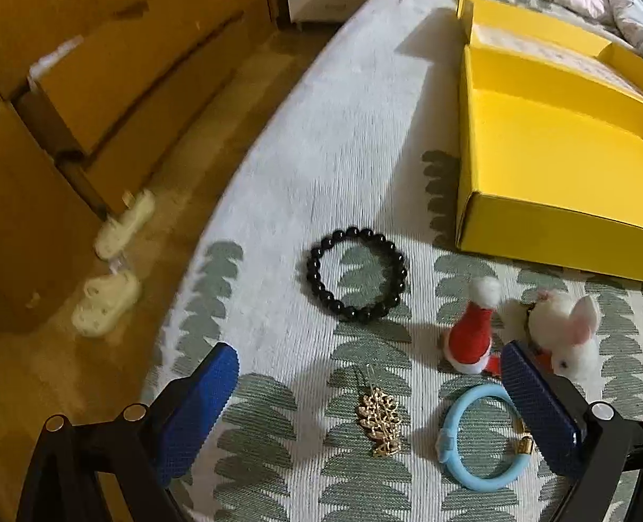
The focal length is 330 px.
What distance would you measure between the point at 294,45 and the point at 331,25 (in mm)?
224

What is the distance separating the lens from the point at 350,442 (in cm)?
15.9

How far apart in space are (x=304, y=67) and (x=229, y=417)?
53.15 inches

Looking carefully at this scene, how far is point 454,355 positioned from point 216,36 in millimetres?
1118

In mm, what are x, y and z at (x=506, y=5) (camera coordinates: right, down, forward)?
(316, -467, 387)

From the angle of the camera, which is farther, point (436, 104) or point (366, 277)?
point (436, 104)

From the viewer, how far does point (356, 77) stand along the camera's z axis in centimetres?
35.2

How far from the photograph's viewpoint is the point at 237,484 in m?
0.150

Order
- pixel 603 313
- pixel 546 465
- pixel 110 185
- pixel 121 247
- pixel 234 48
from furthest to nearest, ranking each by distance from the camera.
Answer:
pixel 234 48, pixel 121 247, pixel 110 185, pixel 603 313, pixel 546 465

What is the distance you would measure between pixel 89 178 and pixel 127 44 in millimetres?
320

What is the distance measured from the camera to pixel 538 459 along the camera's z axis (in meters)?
0.140

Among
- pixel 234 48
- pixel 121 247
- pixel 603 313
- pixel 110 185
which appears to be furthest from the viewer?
pixel 234 48

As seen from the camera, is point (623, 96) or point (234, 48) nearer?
point (623, 96)

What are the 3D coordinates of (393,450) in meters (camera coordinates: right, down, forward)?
(0.036, 0.102, 0.152)

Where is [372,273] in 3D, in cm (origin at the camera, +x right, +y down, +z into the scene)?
(3.4, 0.9, 21.5)

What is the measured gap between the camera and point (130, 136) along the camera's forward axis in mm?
701

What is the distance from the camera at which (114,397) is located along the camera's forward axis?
644 mm

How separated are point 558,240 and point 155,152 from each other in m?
0.961

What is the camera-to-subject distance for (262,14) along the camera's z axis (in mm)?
1229

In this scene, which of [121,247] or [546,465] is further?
[121,247]

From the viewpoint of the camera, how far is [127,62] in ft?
1.806

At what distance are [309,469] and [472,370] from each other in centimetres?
10.8

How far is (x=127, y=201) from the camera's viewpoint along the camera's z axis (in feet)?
2.563
